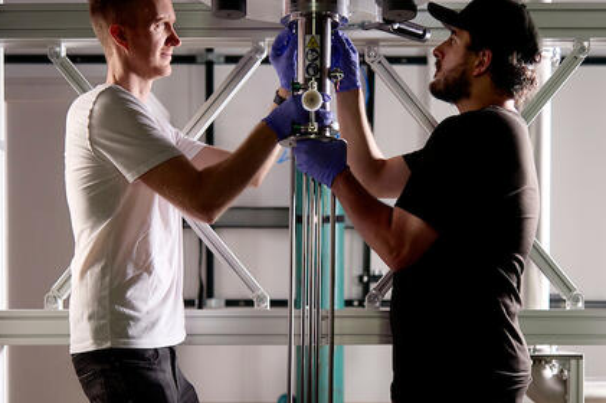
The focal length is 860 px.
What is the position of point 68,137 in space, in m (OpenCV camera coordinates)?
(-0.69, -0.19, 2.55)

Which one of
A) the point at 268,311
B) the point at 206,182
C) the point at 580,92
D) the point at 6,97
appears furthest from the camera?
the point at 580,92

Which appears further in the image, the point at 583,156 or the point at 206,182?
the point at 583,156

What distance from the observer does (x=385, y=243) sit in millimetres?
2366

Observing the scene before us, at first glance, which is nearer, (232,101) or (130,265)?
(130,265)

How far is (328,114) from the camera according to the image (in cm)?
231

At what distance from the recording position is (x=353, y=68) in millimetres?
2669

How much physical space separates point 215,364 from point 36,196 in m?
1.62

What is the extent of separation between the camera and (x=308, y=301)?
273 centimetres

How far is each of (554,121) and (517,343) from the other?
3.74 metres

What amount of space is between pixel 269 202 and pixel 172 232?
3090mm

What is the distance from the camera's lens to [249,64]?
10.6 feet

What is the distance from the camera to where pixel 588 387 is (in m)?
4.17

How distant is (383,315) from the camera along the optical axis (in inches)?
120

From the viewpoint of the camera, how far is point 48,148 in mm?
4950

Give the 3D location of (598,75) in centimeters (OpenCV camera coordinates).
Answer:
(198, -84, 586)

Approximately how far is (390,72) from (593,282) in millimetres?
3171

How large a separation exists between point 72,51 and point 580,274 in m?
3.63

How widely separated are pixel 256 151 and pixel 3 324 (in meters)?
1.42

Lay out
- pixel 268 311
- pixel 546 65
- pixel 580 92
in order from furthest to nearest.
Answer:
pixel 580 92
pixel 546 65
pixel 268 311

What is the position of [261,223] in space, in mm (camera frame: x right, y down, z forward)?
(-271, 147, 5608)

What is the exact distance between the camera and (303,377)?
2637mm
